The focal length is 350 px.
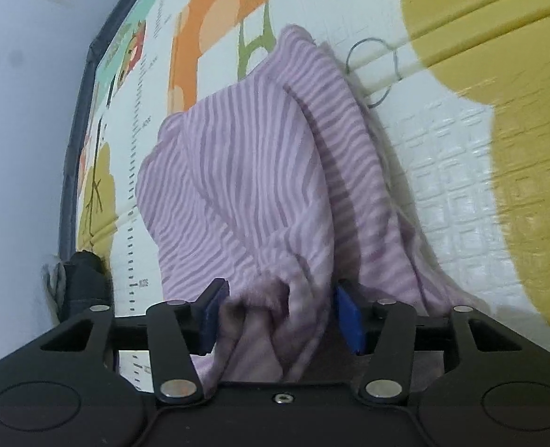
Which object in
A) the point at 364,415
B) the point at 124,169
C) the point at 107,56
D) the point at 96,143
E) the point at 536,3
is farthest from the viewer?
the point at 107,56

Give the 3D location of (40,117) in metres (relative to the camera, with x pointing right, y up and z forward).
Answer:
(-1.262, 0.542, 1.497)

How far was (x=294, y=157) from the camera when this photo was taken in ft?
0.52

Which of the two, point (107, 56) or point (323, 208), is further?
point (107, 56)

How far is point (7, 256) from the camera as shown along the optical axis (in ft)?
4.25

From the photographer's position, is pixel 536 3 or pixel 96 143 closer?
pixel 536 3

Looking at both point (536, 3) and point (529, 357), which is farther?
point (536, 3)

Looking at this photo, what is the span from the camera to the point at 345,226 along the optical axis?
14.6 centimetres

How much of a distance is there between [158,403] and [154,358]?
0.01 metres

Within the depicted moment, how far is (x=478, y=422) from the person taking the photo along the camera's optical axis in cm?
4.3

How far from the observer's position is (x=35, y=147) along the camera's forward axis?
146.9 centimetres

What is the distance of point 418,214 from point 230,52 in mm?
249

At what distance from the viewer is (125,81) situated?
0.57 meters

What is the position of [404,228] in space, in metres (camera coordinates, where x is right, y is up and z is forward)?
(0.056, -0.003, 0.145)

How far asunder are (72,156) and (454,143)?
6.208 ft

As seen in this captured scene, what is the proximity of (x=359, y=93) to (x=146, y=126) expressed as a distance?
34.5 centimetres

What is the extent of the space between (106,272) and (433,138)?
1.702 ft

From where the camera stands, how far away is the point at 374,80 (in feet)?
0.64

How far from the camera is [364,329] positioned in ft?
0.29

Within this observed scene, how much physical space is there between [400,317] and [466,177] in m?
0.10

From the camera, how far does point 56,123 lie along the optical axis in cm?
156.4

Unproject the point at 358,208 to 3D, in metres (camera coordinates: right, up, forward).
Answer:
(0.036, 0.006, 0.147)

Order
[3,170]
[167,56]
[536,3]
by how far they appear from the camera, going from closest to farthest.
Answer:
[536,3], [167,56], [3,170]
